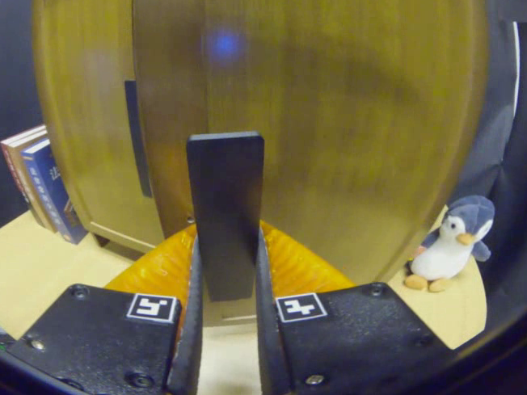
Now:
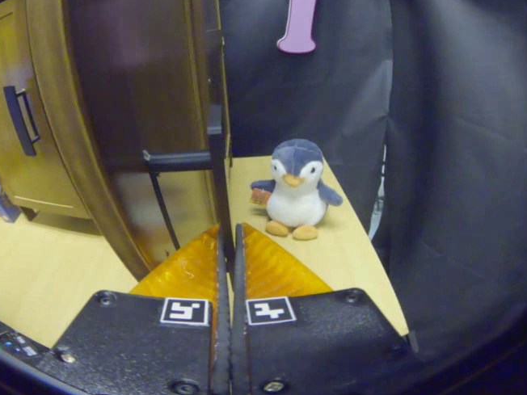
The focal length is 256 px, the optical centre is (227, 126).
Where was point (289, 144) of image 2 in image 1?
[472, 202]
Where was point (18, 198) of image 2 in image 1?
[95, 225]
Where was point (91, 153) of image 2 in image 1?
moved
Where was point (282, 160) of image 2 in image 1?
[465, 219]
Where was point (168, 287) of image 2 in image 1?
on the gripper
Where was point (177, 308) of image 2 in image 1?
on the gripper
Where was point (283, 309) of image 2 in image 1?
on the gripper
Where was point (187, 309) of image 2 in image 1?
on the gripper
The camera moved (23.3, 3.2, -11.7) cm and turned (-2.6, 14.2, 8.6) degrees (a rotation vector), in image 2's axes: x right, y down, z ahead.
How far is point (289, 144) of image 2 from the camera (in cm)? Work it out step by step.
Match in image 1: (472, 202)
Lens distortion: too large to triangulate
Depth by eye ≈ 47.0 cm
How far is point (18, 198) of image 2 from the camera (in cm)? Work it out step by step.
Match in image 1: (95, 225)
Lens distortion: too large to triangulate
Depth by eye ≈ 47.6 cm
